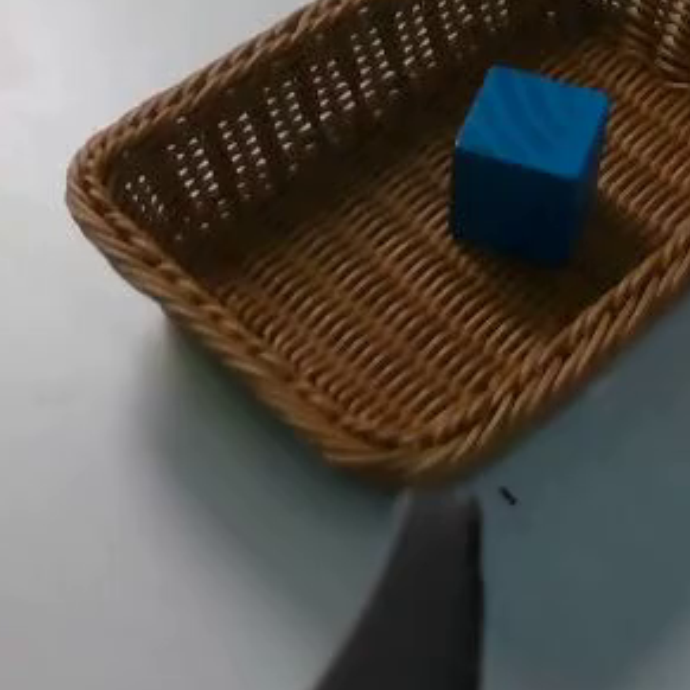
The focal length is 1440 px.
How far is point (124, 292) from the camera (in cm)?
57.0
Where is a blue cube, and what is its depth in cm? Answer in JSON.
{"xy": [532, 133], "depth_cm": 54.6}
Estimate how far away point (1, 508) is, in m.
0.506
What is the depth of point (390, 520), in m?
0.506
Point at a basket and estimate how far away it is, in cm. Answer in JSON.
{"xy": [269, 197], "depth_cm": 59.0}
